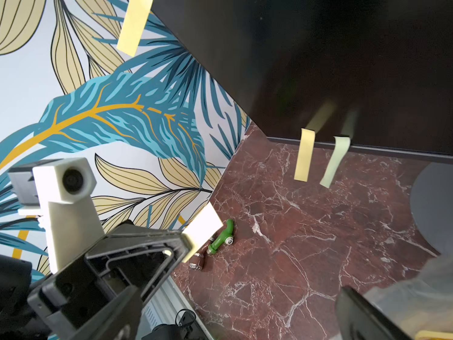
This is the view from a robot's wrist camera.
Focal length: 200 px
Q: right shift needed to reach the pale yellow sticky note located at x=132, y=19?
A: no
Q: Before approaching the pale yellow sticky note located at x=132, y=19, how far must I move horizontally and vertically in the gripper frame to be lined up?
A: left 4.5 inches; up 5.2 inches
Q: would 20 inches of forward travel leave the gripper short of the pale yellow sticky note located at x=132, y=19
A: no
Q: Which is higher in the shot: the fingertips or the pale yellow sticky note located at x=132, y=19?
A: the pale yellow sticky note located at x=132, y=19
